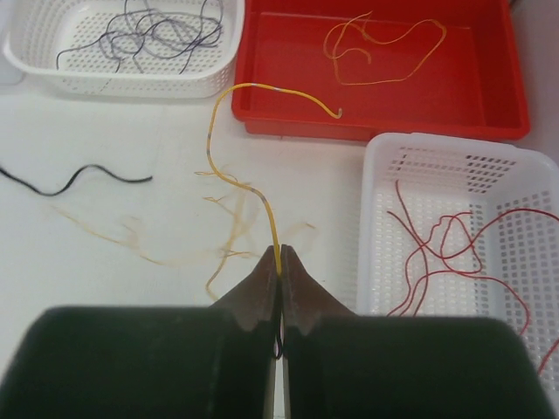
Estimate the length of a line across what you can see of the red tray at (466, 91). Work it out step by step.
Physical span: about 43.5 cm
Edge pixels: (236, 70), (519, 70)
Span in pixels = 519 - 236 = 283 px
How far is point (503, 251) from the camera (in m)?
0.486
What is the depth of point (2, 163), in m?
0.538
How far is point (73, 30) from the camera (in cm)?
61.0
